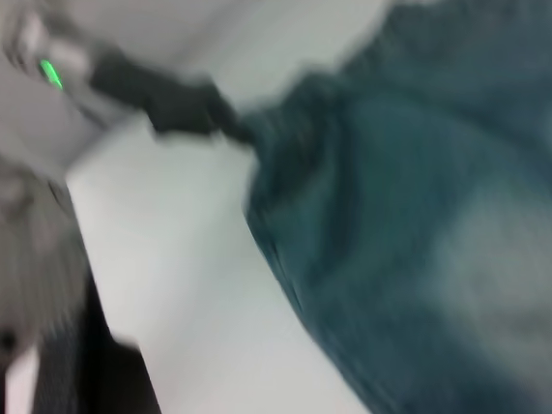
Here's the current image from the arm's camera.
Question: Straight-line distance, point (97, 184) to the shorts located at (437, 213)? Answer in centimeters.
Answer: Estimated: 51.6 centimeters.

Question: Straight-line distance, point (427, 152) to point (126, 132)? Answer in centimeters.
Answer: Estimated: 50.8 centimeters.

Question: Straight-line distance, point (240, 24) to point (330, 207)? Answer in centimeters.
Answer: Estimated: 43.7 centimeters.

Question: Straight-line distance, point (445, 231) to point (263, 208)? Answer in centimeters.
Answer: Estimated: 17.6 centimeters.

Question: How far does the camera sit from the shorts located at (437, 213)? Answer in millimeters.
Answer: Looks like 382 millimeters.

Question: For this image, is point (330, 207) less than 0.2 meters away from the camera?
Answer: no

